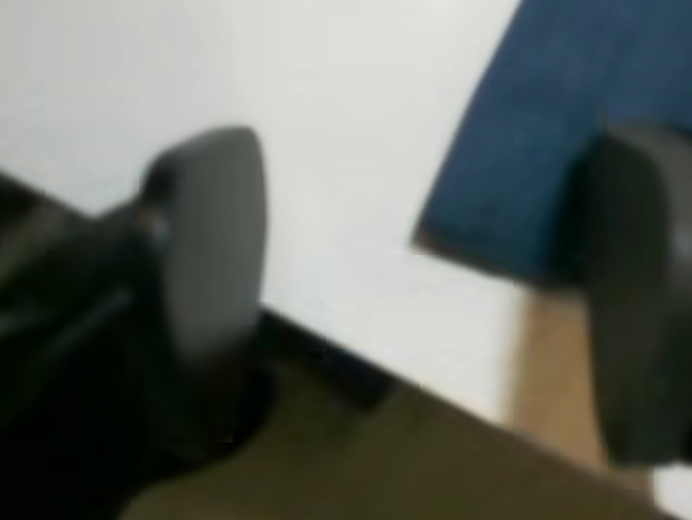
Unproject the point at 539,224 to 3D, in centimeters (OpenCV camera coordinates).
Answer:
(3.0, -0.5, 11.9)

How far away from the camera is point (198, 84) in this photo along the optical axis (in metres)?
0.131

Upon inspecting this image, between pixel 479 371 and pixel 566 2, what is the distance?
58mm

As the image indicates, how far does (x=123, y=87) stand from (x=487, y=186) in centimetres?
6.2

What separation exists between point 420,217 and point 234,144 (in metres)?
0.032

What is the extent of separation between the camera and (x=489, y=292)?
123 millimetres

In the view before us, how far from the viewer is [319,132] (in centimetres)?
12.7

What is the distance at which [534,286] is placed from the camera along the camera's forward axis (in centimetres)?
12.1

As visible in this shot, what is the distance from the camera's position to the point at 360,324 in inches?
5.05

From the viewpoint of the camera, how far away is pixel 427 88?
12.2cm

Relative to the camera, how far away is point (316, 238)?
0.129 m

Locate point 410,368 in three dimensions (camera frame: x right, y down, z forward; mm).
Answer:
(11, 17, 127)

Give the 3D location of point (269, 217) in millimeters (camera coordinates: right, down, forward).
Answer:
(-12, -7, 130)

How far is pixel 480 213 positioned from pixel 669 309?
46mm

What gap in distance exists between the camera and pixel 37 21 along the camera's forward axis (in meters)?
0.137

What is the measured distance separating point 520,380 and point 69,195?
80 millimetres

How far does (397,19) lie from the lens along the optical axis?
0.122 m

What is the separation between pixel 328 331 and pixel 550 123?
0.158ft
